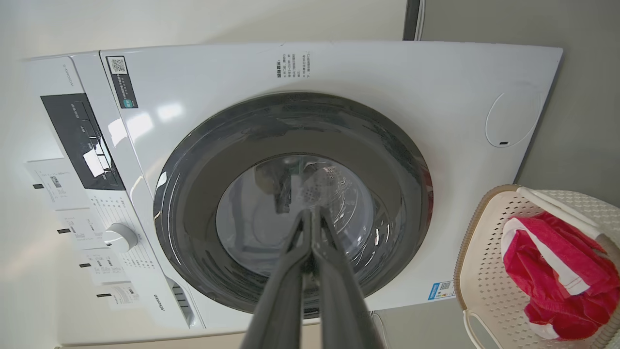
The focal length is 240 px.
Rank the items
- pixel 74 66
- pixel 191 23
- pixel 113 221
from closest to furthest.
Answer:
pixel 74 66 → pixel 113 221 → pixel 191 23

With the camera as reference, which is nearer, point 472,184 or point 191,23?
point 472,184

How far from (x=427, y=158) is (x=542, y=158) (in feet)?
0.734

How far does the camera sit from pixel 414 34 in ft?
2.769

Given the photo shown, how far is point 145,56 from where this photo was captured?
310mm

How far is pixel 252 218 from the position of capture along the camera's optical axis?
0.451 meters

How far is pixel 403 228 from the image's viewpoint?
0.448 meters

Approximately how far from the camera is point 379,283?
1.675 feet

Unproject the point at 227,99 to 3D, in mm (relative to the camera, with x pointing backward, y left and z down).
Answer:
(-344, 122, -138)

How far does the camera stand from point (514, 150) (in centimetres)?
44.8

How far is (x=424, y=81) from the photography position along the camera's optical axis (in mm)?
360

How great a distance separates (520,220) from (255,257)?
1.632 ft

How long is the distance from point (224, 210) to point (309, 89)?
0.819ft

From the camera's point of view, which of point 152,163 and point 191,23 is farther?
point 191,23

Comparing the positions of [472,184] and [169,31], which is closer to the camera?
[472,184]

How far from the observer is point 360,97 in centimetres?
36.1

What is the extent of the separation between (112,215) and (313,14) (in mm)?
842

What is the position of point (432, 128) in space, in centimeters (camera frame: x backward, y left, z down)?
(-40.3, -21.0, -11.2)

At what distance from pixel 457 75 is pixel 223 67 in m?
0.354

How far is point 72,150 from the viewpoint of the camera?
36.6 cm

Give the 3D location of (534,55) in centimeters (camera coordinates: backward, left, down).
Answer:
(-35.9, -36.1, -22.2)

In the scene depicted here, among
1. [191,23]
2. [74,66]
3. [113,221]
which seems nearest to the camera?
[74,66]

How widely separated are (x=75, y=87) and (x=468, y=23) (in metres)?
0.824
